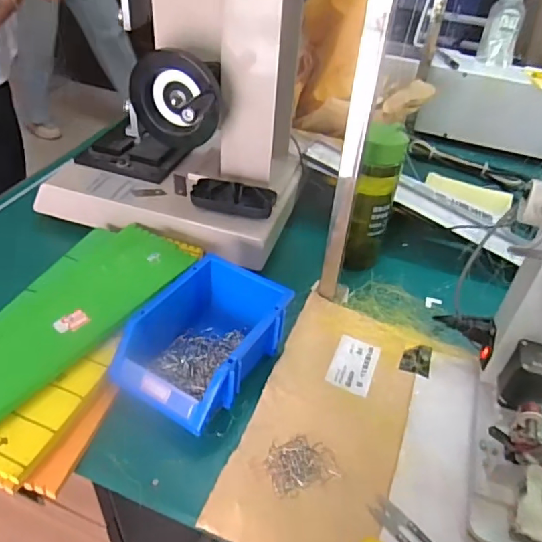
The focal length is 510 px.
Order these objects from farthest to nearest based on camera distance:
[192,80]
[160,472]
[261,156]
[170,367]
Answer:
[261,156] → [192,80] → [170,367] → [160,472]

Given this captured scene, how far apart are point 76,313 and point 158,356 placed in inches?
3.91

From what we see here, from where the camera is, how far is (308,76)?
87.1 centimetres

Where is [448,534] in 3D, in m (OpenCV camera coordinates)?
(0.162, 0.240, 0.460)

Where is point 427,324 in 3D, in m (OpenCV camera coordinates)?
(0.197, 0.067, 0.639)

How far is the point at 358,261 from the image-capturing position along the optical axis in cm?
70.8

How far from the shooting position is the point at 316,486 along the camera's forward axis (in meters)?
0.481

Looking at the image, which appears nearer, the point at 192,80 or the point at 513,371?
the point at 513,371

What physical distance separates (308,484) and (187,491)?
0.377 ft

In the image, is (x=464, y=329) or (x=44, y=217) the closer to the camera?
(x=464, y=329)

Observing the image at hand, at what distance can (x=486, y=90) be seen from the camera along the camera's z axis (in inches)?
36.40

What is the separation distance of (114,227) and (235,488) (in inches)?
15.86

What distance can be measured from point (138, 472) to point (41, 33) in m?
2.343

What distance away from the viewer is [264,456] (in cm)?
49.7

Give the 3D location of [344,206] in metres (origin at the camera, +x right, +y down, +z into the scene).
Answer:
(0.080, -0.070, 0.556)

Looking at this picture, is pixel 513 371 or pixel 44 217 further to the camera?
pixel 44 217

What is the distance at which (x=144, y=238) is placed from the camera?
65.9cm

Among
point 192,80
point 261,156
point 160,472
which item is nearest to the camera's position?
point 160,472

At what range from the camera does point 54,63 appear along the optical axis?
7.688 feet

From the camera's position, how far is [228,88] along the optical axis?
64.6 cm

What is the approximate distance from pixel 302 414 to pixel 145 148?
0.457m

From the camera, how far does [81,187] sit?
28.00 inches

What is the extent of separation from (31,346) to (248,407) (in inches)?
9.11
